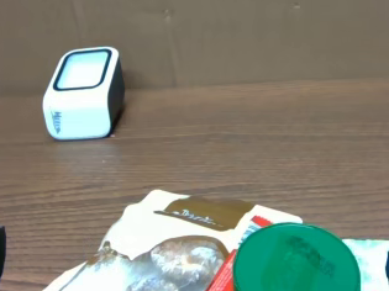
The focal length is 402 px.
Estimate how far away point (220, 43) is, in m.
0.62
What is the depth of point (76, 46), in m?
0.66
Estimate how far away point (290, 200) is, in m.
0.38
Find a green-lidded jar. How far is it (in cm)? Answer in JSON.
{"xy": [296, 275], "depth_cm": 20.3}
